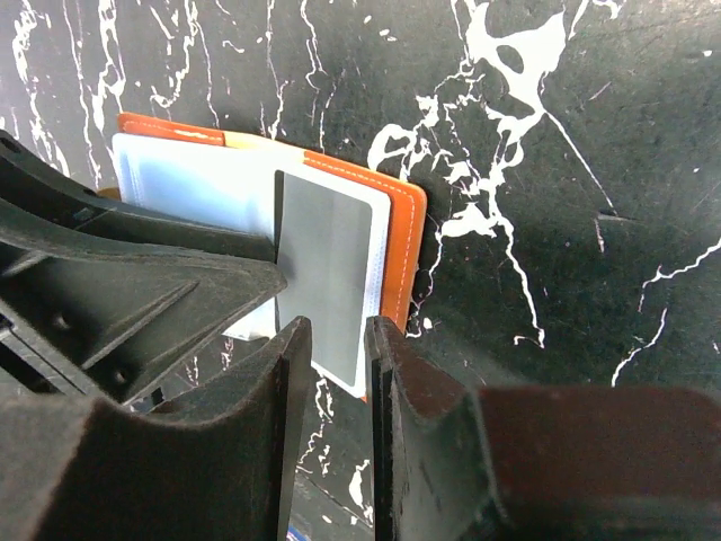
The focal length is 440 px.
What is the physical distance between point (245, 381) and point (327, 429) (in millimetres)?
164

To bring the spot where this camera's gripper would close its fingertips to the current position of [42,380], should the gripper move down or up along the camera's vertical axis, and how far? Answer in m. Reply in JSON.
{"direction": "down", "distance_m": 0.021}

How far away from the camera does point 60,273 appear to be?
0.488 ft

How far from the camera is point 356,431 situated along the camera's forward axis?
8.79 inches

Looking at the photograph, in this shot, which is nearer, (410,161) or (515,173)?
(515,173)

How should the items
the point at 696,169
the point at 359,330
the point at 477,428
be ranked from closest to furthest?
1. the point at 477,428
2. the point at 696,169
3. the point at 359,330

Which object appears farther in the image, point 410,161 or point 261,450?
point 410,161

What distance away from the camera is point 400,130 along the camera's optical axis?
15.0 cm

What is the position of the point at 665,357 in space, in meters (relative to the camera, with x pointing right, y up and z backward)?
(0.086, -0.023, -0.124)

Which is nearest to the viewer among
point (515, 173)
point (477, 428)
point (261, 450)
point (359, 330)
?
point (477, 428)

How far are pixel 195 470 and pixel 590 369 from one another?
128 mm

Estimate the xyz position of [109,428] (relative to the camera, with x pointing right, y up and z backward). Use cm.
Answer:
(-1.8, -1.1, -3.2)

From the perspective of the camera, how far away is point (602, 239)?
4.84 inches

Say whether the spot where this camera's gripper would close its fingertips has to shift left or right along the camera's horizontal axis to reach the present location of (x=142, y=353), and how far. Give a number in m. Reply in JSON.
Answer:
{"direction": "left", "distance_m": 0.078}

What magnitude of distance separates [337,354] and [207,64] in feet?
0.463

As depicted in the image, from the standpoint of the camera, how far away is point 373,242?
160mm

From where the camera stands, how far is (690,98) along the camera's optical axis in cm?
10.1

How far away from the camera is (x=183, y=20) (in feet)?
0.645

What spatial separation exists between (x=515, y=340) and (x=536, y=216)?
0.044 meters

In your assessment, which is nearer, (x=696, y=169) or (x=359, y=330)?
(x=696, y=169)

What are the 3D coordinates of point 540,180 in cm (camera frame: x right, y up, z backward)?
(5.2, 2.7, -12.8)

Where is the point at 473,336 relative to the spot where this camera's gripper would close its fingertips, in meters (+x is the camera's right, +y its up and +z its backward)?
(0.049, -0.006, -0.011)

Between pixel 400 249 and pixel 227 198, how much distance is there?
3.49 inches

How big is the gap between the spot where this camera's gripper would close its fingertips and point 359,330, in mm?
33

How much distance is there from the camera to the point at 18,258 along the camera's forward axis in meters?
0.139

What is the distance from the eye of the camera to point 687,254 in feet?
0.367

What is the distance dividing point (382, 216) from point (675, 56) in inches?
3.52
